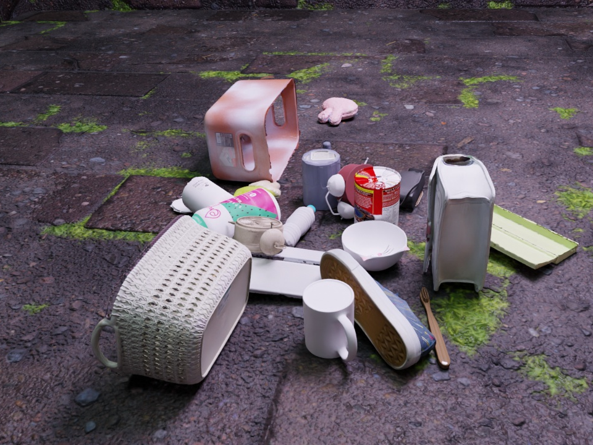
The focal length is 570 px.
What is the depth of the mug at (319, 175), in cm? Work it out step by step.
Opposite edges: (324, 141), (324, 210)
Physical size ~ 14.6 cm
Apparent size = 210 - 141 = 69 px
Depth = focal length * physical size / apparent size = 570 * 14.6 / 69 = 120.6 cm
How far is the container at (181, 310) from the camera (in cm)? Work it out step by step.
Opposite edges: (213, 231), (127, 374)
Physical size ~ 24.3 cm
Apparent size = sqrt((213 - 127)**2 + (374 - 231)**2) = 167 px
Depth = focal length * physical size / apparent size = 570 * 24.3 / 167 = 82.9 cm
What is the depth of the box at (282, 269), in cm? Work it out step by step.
Opposite edges: (251, 272), (320, 272)
Physical size ~ 11.8 cm
Apparent size = 320 - 251 = 69 px
Depth = focal length * physical size / apparent size = 570 * 11.8 / 69 = 97.5 cm
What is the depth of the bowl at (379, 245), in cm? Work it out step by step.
Opposite edges: (342, 247), (408, 247)
Physical size ~ 11.7 cm
Apparent size = 408 - 342 = 66 px
Depth = focal length * physical size / apparent size = 570 * 11.7 / 66 = 101.0 cm
